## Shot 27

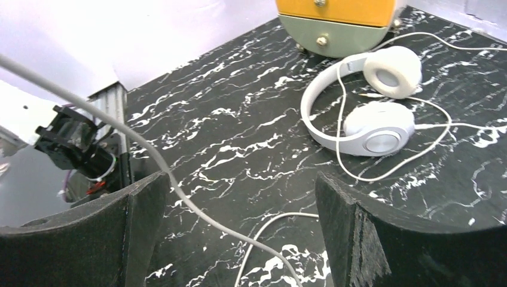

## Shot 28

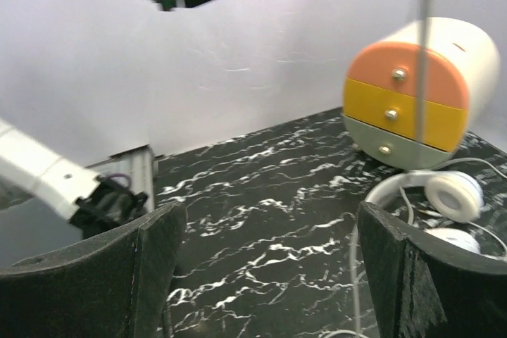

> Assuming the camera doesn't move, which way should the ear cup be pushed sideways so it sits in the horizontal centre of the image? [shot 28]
left
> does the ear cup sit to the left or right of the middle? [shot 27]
right
